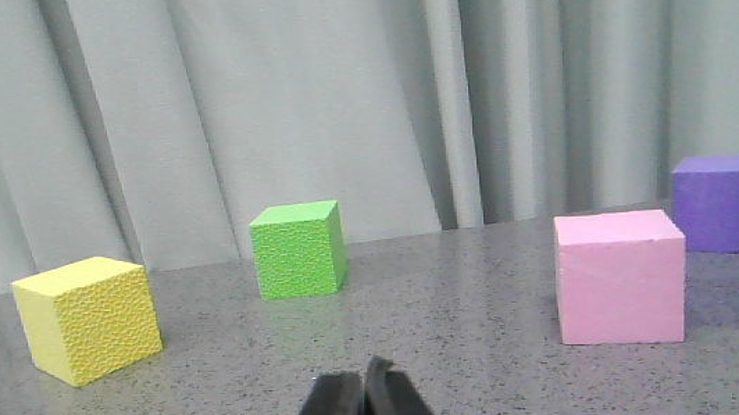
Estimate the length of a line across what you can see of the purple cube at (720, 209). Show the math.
Real span ≈ 7.2 cm
Edges: (720, 156), (720, 251)
Apparent span = 251 − 156 = 95 px
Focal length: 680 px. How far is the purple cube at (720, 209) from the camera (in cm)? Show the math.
Depth = focal length × real span / apparent span = 680 × 7.2 / 95 = 51.5 cm
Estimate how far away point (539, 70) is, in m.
0.628
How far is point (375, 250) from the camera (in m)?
0.616
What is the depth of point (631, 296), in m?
0.367
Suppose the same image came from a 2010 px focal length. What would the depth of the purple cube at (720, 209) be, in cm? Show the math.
Depth = focal length × real span / apparent span = 2010 × 7.2 / 95 = 152.3 cm
